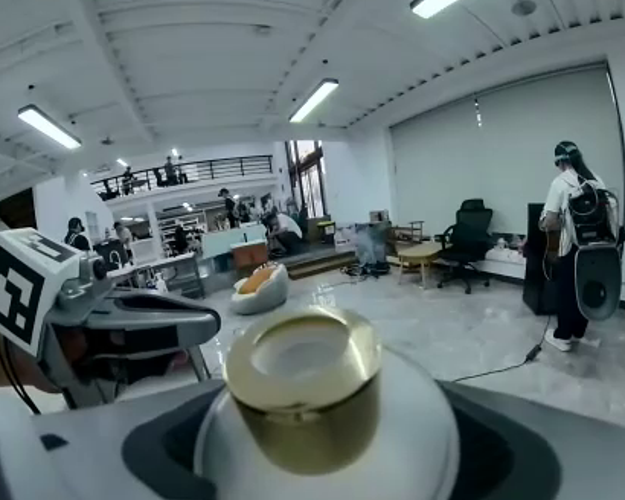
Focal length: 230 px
[request] what is distance of the spot at (506,173) to the camera
[reply] 8.0 ft
[request] Depth of the spot at (429,95) from the viewer?
[reply] 9.9 ft
[request] Which sits in front relative to the camera, the spot at (197,180) or the spot at (262,60)?
[reply] the spot at (262,60)
[request] Is the spot at (525,326) at a shallower depth than the spot at (394,221)?
[reply] yes
[request] what depth is the spot at (468,211) at
[reply] 9.4 ft
